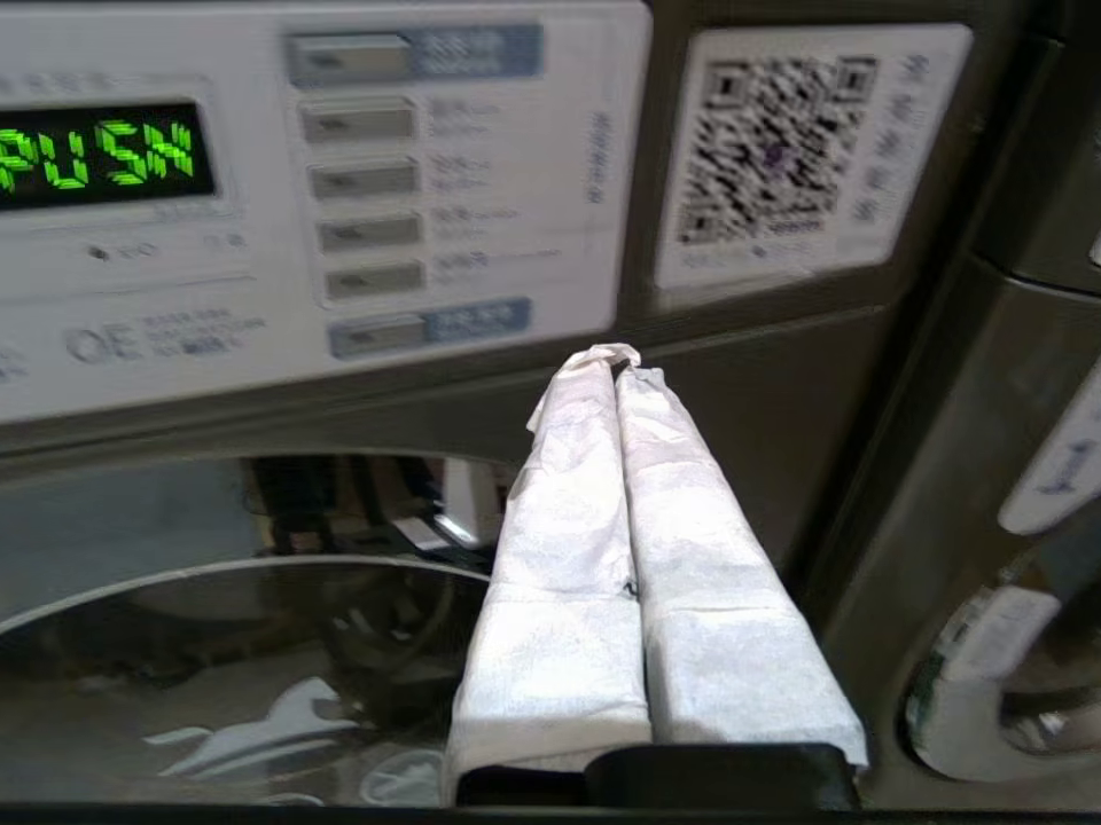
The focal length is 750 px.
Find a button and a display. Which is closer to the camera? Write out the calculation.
Button: pixel (377, 230), depth ~ 19.9 cm
Display: pixel (16, 158), depth ~ 15.8 cm
Depths: 15.8 < 19.9
Answer: display
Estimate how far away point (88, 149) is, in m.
0.162
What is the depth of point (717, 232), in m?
0.252
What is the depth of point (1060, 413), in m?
0.371
